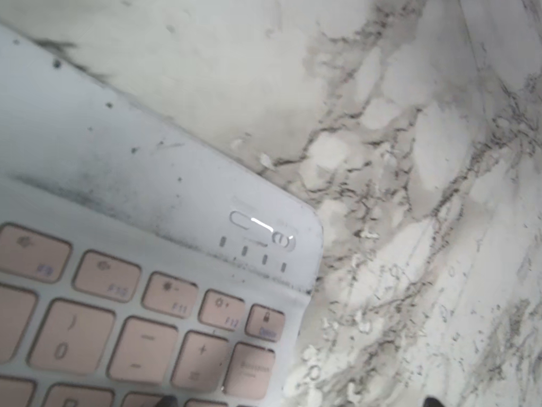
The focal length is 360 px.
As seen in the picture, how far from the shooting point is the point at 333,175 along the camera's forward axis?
125 millimetres

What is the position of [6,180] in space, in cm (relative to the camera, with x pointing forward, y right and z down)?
(7.2, -5.1, -0.4)

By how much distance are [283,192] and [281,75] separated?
34 millimetres

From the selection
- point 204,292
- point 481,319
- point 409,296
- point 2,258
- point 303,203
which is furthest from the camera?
point 481,319

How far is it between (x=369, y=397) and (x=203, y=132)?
0.113 meters

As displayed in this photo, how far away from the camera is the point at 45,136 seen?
0.076 metres

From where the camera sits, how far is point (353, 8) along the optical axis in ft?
0.427

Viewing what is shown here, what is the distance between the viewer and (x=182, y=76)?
0.093m

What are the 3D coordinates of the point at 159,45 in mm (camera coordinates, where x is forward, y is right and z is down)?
(89, -27, -36)

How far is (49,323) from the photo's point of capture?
0.074m

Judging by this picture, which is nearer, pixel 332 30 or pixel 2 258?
pixel 2 258

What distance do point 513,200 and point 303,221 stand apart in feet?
0.569

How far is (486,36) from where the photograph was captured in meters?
0.196

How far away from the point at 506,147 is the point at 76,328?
0.770 feet

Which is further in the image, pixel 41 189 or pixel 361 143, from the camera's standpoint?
pixel 361 143

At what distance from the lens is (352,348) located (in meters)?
0.131

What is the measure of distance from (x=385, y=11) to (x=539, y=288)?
217mm

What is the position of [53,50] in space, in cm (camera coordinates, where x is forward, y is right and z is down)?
(7.7, -4.5, -3.0)

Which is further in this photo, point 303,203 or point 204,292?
point 303,203

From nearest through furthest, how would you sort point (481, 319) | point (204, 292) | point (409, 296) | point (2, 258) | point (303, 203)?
point (2, 258) < point (204, 292) < point (303, 203) < point (409, 296) < point (481, 319)

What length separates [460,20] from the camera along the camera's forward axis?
0.178m

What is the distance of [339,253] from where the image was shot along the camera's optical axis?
0.127 meters
